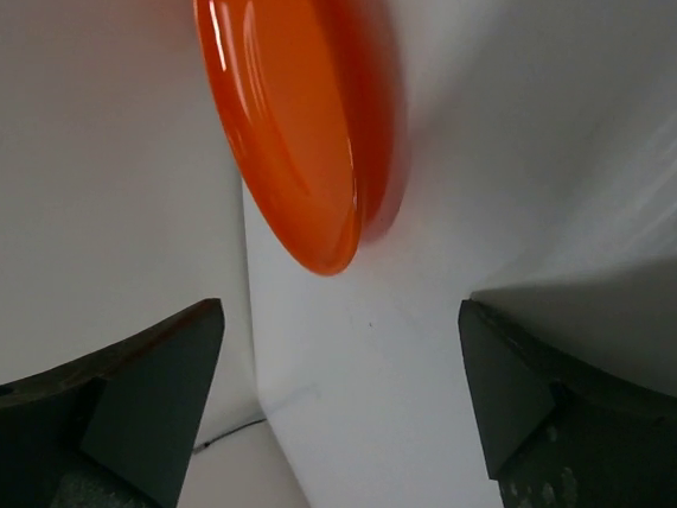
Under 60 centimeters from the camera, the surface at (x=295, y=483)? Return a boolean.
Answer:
false
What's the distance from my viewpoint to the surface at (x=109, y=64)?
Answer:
23.7 centimeters
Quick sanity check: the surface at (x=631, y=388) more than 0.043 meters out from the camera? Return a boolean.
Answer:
true
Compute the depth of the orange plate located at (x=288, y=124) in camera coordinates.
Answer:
20.9 centimeters
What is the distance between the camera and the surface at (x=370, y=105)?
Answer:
14.6 centimeters
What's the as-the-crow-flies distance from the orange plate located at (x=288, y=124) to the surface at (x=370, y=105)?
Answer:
7.2 centimeters
